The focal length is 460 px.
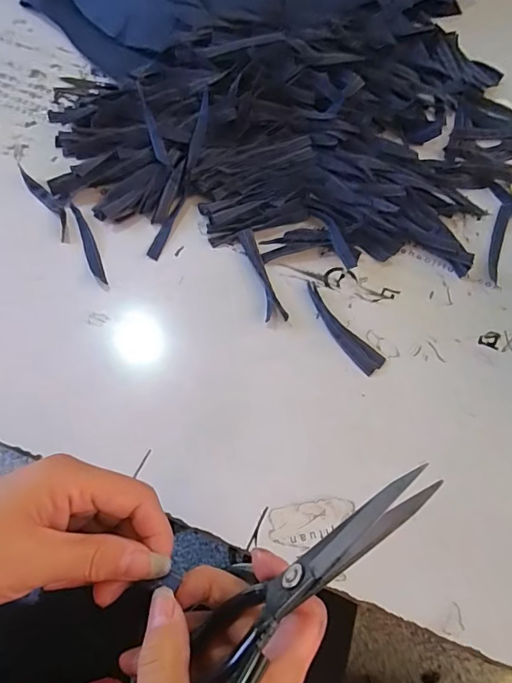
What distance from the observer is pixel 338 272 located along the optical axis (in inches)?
15.06

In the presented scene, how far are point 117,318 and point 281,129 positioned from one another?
0.231m

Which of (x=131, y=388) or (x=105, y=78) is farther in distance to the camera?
(x=105, y=78)

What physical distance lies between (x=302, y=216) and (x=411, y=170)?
11.8 centimetres

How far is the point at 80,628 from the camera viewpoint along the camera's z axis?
45.8 cm

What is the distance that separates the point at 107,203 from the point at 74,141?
81 millimetres

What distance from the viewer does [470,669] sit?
0.857 metres

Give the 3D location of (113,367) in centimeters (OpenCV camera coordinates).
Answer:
(-10.8, 2.0, 35.1)

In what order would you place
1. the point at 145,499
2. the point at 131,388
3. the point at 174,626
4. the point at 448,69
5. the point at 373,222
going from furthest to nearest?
1. the point at 448,69
2. the point at 373,222
3. the point at 131,388
4. the point at 145,499
5. the point at 174,626

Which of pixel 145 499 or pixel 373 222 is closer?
pixel 145 499

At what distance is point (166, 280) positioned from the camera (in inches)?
14.83

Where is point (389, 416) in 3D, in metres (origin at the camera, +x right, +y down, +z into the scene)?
(0.099, 0.056, 0.329)

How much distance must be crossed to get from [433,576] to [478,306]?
0.213 metres

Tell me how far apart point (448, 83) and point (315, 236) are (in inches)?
9.83

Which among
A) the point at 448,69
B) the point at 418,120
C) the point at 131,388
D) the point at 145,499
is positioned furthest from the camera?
the point at 448,69

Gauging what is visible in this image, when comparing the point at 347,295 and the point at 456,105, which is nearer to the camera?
the point at 347,295

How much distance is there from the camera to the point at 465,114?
460 millimetres

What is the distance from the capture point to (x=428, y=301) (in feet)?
1.222

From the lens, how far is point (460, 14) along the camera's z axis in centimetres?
54.9

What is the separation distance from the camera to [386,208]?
1.294 ft

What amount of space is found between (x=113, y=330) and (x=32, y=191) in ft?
0.517

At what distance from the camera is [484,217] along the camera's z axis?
1.348 feet

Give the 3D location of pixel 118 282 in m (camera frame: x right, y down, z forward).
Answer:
(-0.110, -0.046, 0.376)
